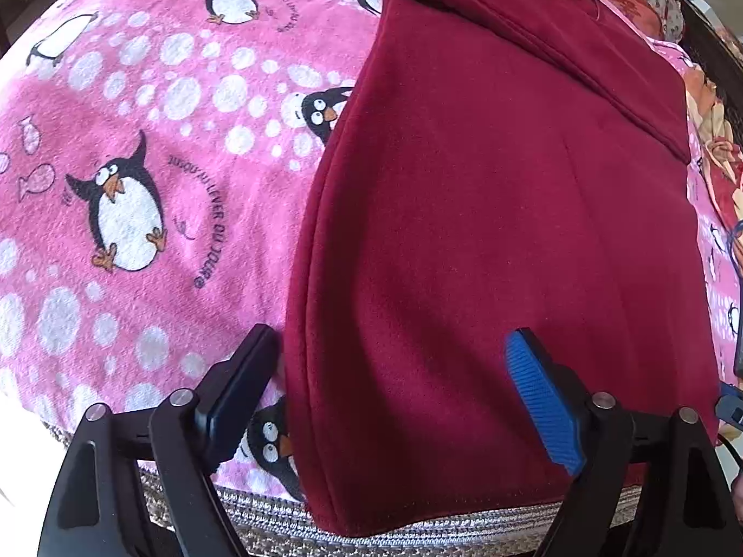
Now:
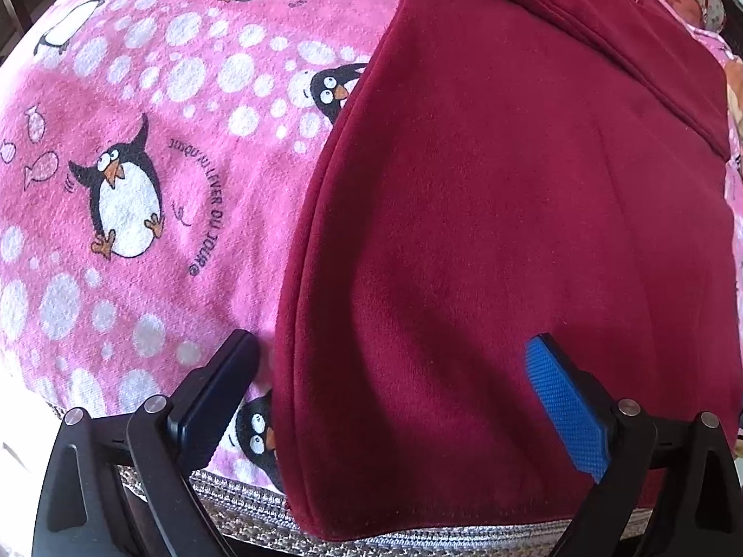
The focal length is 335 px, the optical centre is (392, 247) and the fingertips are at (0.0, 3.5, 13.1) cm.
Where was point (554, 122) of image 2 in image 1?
[524, 138]
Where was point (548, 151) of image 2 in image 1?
[519, 164]
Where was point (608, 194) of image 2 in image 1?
[577, 202]
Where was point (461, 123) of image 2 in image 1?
[441, 141]
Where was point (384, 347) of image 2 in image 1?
[387, 346]
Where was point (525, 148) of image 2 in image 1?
[498, 162]
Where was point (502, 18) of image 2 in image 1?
[474, 42]
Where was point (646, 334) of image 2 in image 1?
[622, 329]
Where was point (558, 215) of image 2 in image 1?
[532, 223]
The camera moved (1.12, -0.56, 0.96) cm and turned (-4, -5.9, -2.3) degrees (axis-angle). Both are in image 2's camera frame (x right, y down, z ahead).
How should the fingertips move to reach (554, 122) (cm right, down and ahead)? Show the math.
Same point in image 1: (524, 138)
Lens distortion: too large to triangulate
Depth ≈ 15.8 cm
Right of the camera ≈ 8.8 cm
Down from the camera ≈ -6.8 cm
Offset = (right, down, depth) - fingertips = (8.8, -6.8, 15.8) - (0.0, 3.5, 13.1) = (8.8, -10.3, 2.7) cm
Between the fingers? no
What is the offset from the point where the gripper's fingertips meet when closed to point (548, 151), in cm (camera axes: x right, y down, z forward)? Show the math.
Same point in image 1: (519, 164)
Lens distortion: too large to triangulate
Depth ≈ 15.1 cm
Right of the camera ≈ 7.9 cm
Down from the camera ≈ -4.9 cm
Offset = (right, down, depth) - fingertips = (7.9, -4.9, 15.1) - (0.0, 3.5, 13.1) = (7.9, -8.4, 2.0) cm
Between the fingers? no
